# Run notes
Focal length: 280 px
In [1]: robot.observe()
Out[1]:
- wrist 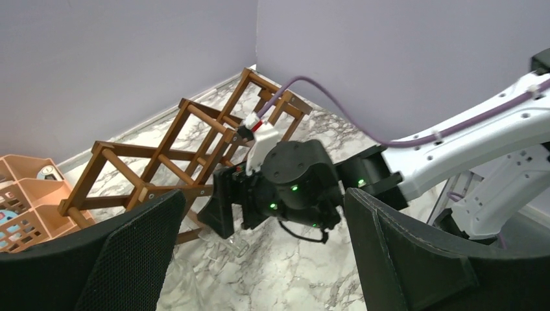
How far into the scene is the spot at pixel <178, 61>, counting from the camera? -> 77.2 cm
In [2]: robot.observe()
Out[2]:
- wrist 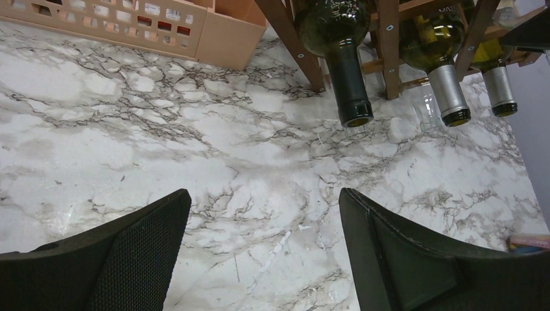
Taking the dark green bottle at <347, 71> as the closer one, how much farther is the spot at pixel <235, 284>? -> 5.6 cm
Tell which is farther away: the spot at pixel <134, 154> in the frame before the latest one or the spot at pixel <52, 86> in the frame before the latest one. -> The spot at pixel <52, 86> in the frame before the latest one
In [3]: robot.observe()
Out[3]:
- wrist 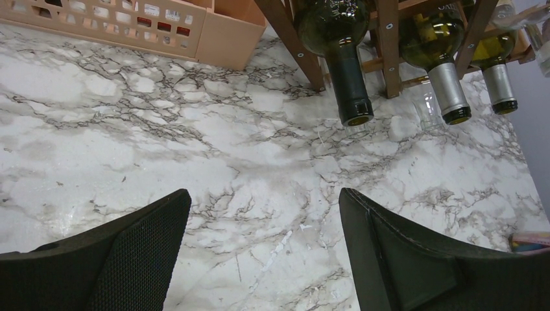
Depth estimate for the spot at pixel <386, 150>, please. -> 47.0 cm
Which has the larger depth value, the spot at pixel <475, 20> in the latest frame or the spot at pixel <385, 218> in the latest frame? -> The spot at pixel <475, 20> in the latest frame
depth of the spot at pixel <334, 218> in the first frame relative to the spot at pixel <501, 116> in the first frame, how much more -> 6.8 cm
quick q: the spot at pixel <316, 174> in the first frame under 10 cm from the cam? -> No
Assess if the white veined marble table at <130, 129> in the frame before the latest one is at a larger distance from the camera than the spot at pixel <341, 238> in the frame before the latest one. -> No
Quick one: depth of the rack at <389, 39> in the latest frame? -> 33.6 cm
